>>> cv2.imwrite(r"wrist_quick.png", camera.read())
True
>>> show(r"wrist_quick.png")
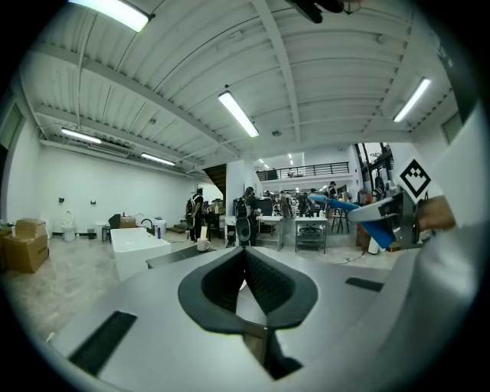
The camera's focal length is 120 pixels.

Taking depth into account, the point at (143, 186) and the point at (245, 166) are 3.81 m apart.
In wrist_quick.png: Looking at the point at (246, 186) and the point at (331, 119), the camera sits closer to the point at (331, 119).
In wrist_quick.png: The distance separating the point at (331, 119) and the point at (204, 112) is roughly 2.57 m.
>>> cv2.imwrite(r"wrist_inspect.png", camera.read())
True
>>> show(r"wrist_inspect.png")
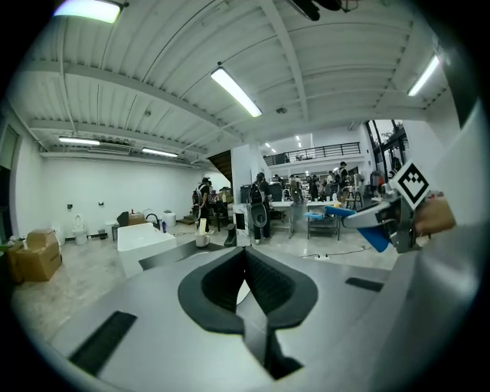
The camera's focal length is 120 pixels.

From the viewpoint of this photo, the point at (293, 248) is 1.94 m away.
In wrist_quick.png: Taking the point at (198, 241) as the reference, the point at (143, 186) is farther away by 2.65 m.
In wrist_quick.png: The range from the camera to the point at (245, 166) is 3.52 m.
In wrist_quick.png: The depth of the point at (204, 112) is 1.94 m.
